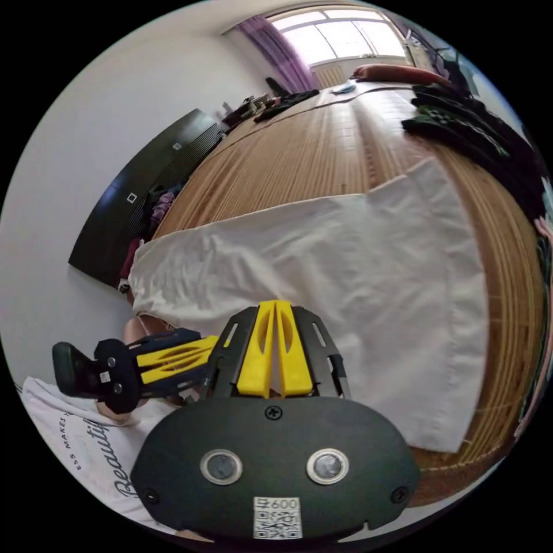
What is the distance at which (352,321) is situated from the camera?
0.918 feet

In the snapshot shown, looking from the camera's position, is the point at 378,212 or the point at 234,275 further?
the point at 234,275

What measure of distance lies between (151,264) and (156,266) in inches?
7.17

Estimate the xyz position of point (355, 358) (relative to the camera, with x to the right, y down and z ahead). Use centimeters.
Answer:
(14.3, 12.8, 24.7)

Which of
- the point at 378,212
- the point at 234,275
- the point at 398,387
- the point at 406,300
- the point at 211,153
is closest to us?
the point at 398,387

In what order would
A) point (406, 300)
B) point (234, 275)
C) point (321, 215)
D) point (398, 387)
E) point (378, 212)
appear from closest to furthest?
point (398, 387) < point (406, 300) < point (378, 212) < point (321, 215) < point (234, 275)

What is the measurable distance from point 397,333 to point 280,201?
580 millimetres

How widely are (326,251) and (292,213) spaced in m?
0.19

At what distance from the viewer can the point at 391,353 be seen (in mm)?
208

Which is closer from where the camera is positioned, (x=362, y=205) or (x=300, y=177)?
(x=362, y=205)

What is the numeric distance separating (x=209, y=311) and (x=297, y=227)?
39.5 centimetres

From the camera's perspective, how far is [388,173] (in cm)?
34.3

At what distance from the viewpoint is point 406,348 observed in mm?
194

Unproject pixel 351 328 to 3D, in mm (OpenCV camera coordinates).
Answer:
(145, 80, 275)

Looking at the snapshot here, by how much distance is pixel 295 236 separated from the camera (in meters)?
0.46

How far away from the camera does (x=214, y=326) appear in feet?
1.61

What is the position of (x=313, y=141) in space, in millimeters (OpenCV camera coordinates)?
(216, -758, 656)

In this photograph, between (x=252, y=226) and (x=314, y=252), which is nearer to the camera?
(x=314, y=252)

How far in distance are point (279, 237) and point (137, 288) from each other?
4.414 feet

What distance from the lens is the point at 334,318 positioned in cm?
30.6

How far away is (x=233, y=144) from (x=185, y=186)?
835mm

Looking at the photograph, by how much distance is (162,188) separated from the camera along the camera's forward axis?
1911 mm

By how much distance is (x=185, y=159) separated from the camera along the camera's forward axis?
237.9 centimetres
